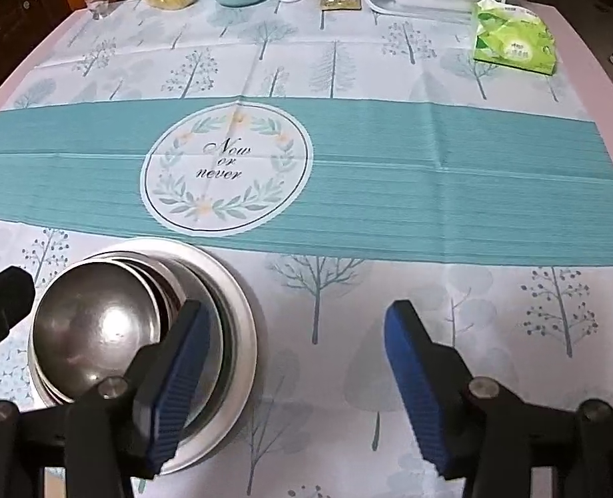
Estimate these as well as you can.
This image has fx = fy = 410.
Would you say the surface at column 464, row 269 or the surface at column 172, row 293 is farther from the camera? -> the surface at column 464, row 269
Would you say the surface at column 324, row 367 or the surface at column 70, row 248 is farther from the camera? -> the surface at column 70, row 248
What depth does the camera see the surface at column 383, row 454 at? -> 28.7 centimetres
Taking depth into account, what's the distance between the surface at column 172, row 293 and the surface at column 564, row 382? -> 33.8 centimetres
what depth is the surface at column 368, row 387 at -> 31.6 centimetres
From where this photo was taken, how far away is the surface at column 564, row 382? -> 29.5 centimetres
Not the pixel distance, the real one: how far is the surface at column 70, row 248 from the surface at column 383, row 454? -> 37.8 centimetres
